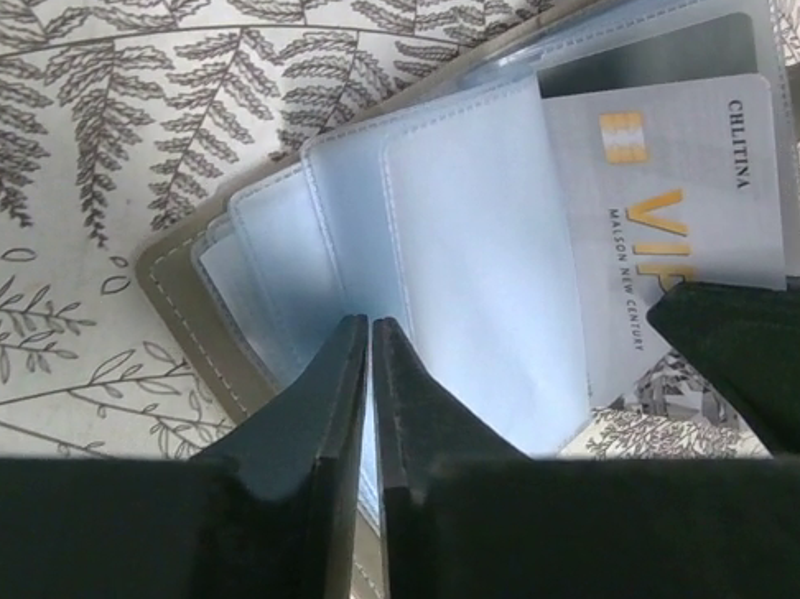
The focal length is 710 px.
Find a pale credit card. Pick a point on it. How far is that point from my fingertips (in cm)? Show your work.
Where the fingertips would meet: at (370, 332), depth ≈ 14.9 cm
Pale credit card: at (665, 145), depth ≈ 14.0 cm
Forward = object depth - fingertip depth = 14.0 - 14.9 = -0.9 cm
Right of the fingertips ≈ 5.9 cm
Down from the fingertips ≈ -3.8 cm
Straight-line distance = √(forward² + right² + down²) = √((-0.9)² + 5.9² + (-3.8)²) = 7.1 cm
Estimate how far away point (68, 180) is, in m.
0.12
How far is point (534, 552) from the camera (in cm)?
3.1
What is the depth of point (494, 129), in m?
0.14
